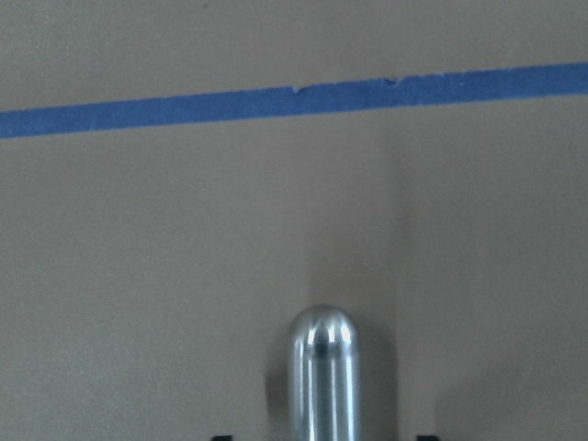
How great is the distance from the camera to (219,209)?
0.157m

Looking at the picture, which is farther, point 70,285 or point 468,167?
point 70,285

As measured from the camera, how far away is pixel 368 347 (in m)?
0.156

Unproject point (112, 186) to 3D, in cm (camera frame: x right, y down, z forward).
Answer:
(-6.9, -1.4, 16.1)

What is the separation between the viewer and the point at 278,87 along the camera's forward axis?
0.488 ft

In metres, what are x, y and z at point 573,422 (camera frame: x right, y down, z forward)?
(0.099, 0.071, 0.150)

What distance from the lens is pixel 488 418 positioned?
0.154 m

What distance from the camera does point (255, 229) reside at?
156 mm

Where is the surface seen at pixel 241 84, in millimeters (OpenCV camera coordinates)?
(-19, -49, 150)

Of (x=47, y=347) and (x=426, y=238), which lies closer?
(x=426, y=238)

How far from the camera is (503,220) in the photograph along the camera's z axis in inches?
5.70

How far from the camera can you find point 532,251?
5.70 inches

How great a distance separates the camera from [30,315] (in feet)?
0.567

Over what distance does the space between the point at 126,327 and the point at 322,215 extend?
3.50 inches

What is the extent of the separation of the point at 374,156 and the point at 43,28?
0.130m

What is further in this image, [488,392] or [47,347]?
[47,347]

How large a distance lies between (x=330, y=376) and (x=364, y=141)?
8.2 centimetres

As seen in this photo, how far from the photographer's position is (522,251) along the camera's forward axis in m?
0.145

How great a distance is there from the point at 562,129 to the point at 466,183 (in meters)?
0.034

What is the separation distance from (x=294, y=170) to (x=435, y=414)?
0.338ft

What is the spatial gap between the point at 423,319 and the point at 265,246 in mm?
62
